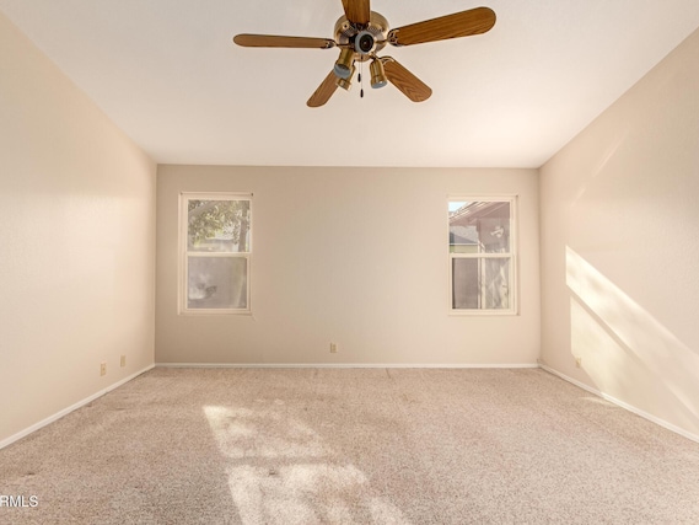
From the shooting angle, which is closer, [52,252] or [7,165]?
[7,165]

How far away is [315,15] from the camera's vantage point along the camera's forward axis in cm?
222

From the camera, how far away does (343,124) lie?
3.59m

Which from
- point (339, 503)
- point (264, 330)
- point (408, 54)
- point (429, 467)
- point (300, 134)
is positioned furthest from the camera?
point (264, 330)

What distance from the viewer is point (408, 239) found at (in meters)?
4.67

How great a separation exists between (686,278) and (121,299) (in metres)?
4.56

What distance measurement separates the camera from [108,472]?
6.57ft

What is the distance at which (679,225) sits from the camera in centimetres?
263

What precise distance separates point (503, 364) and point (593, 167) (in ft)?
7.71

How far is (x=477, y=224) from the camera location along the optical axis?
15.8 feet

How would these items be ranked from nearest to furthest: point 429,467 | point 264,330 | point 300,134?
point 429,467
point 300,134
point 264,330

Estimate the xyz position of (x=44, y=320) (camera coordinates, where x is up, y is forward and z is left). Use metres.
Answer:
(-0.40, 2.67, 2.10)

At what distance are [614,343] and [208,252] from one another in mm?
4231

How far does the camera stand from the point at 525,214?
4.74m

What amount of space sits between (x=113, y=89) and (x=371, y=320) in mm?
3317

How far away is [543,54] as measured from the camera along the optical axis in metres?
2.57

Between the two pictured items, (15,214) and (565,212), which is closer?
(15,214)

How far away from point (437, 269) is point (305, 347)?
1819 mm

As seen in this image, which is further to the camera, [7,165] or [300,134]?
[300,134]

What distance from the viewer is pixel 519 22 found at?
228 cm

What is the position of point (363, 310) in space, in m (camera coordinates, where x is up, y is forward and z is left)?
(-0.57, 4.61, -0.16)

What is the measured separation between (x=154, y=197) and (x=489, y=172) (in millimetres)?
4002

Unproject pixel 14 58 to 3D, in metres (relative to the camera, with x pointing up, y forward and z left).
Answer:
(1.24, 2.35, 2.04)
